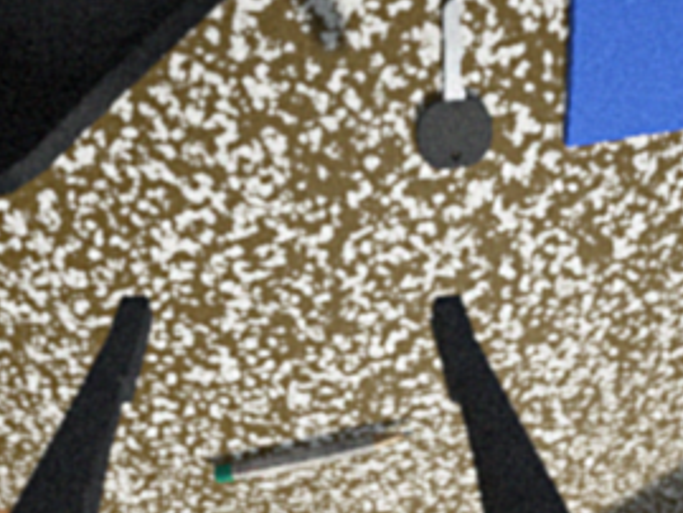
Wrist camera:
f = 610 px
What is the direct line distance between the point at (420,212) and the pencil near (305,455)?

143mm

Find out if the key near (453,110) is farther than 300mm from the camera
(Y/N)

N

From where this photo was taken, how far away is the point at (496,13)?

169mm

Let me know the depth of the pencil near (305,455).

288mm

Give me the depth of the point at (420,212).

211mm

